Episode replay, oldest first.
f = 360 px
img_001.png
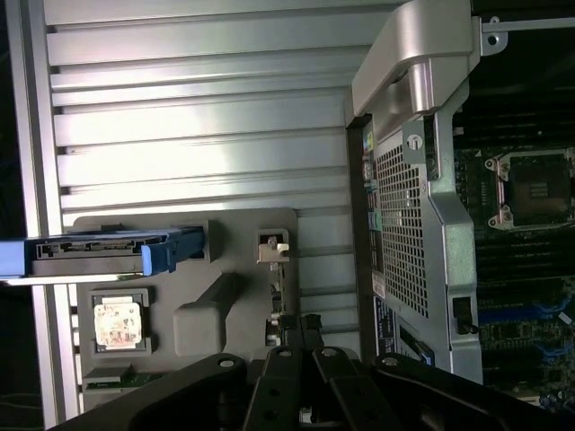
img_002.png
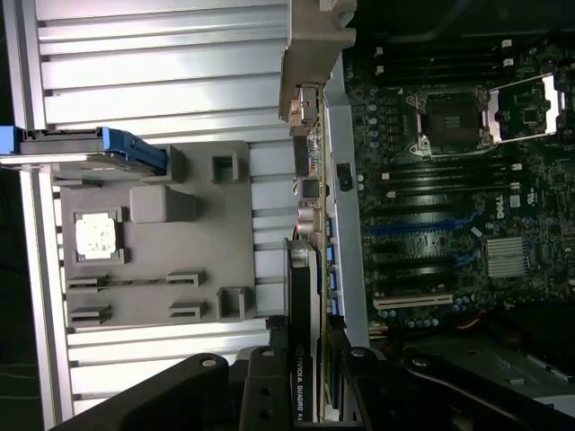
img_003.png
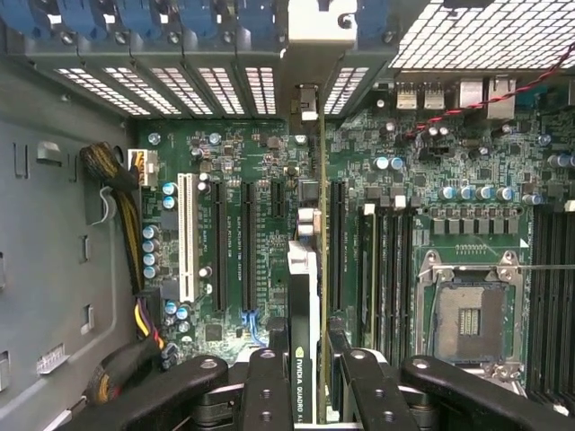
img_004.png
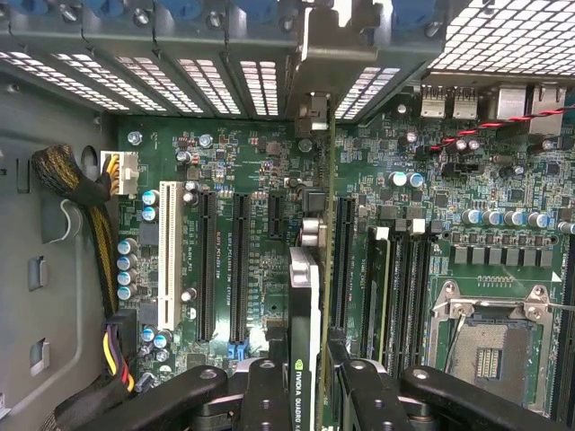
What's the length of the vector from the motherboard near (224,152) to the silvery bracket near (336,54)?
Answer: 4.8 inches.
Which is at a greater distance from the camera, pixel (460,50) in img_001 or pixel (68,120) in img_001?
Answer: Pixel (68,120) in img_001.
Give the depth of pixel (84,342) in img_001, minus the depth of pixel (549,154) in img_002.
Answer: -2.4 inches.
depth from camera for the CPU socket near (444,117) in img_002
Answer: 15.6 inches.
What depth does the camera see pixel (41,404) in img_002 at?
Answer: 16.4 inches.
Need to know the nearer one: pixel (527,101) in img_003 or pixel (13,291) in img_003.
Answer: Pixel (13,291) in img_003.
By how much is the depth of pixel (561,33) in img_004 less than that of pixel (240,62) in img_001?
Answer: 8.6 inches.
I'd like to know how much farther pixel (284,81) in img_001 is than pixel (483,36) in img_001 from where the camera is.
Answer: 6.5 inches.
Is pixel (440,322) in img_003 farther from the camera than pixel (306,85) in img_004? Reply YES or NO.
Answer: YES.
